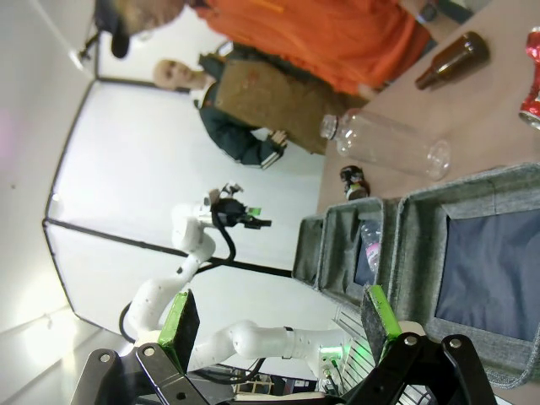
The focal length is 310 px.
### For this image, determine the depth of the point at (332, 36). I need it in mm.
663 mm.

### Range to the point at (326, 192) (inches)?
45.9 in.

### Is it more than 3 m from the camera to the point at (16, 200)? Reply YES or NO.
NO.

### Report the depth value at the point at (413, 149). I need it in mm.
456 mm.

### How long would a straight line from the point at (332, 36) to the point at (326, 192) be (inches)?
24.5 in.

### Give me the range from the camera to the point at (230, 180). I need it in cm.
150.9 cm.

